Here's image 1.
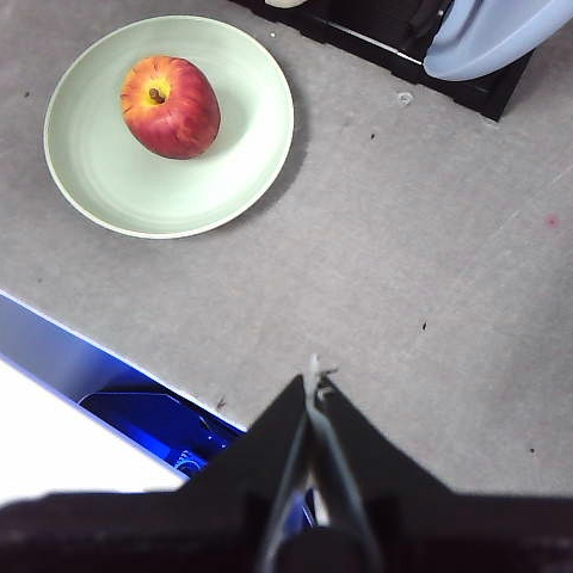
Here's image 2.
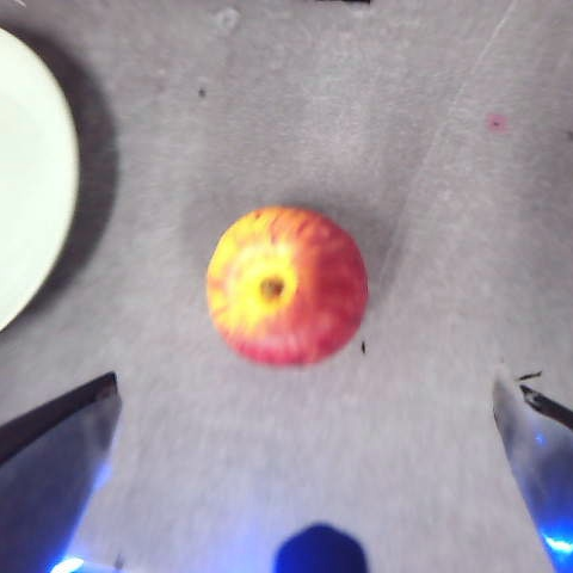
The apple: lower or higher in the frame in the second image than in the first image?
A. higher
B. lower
B.
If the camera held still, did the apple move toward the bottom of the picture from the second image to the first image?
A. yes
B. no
B.
